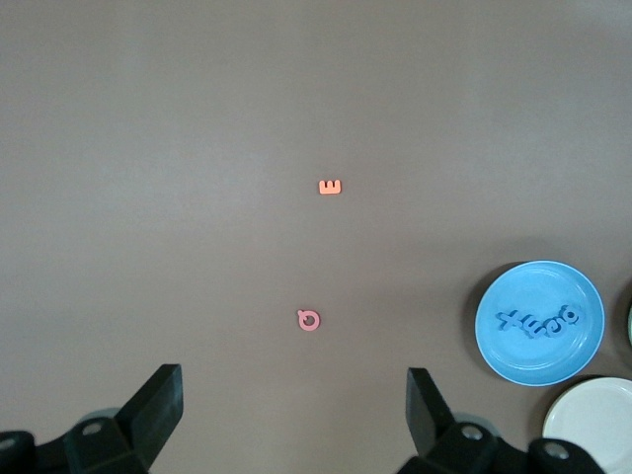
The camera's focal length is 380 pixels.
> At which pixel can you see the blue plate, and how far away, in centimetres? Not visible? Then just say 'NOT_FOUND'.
(522,360), 61.0 cm
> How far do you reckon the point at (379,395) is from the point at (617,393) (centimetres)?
37.8
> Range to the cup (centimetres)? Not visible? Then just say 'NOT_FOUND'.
NOT_FOUND
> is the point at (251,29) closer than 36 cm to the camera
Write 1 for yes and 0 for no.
0
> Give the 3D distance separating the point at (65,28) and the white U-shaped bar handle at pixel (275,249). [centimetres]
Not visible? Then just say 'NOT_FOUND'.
NOT_FOUND
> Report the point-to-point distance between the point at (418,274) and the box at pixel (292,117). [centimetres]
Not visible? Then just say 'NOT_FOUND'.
NOT_FOUND
